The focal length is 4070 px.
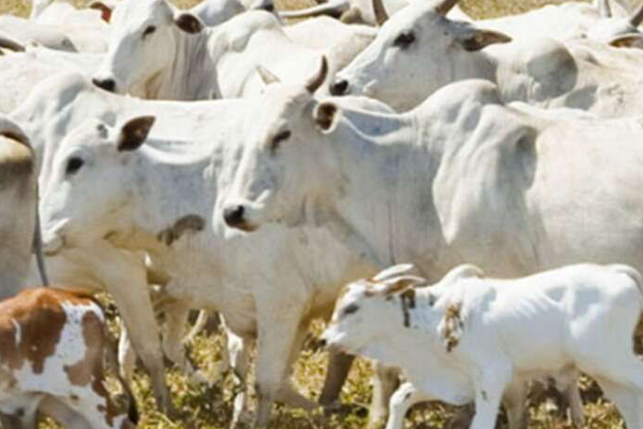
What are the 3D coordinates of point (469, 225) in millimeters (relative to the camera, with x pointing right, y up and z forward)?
(545, -41, 14985)

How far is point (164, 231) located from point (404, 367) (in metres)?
2.62

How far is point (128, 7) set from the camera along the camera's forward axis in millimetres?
22161

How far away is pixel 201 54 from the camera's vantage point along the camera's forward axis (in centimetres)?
2244

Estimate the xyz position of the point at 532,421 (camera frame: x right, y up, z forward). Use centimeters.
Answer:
(83, -81, 1601)

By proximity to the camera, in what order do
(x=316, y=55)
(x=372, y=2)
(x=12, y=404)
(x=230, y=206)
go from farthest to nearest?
1. (x=372, y=2)
2. (x=316, y=55)
3. (x=230, y=206)
4. (x=12, y=404)

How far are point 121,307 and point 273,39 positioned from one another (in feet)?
16.8

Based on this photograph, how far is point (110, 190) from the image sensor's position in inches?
631

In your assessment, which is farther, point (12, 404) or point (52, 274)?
point (52, 274)

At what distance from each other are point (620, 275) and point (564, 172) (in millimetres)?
1627

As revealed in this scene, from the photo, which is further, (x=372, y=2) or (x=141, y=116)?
(x=372, y=2)

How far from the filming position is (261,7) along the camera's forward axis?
25.4m

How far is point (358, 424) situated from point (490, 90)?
1490mm

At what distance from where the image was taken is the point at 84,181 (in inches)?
630

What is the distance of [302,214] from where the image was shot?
52.1 ft

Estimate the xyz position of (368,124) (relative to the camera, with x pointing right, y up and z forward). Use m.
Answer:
(0.18, 0.35, 15.92)

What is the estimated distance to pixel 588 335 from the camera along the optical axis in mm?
13085

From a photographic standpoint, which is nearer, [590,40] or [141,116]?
[141,116]

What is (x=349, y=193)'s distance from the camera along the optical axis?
1581cm

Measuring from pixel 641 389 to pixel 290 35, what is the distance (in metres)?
10.4

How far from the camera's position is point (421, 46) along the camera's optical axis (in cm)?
1961

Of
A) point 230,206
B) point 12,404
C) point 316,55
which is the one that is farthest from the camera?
point 316,55

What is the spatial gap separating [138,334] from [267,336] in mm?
963
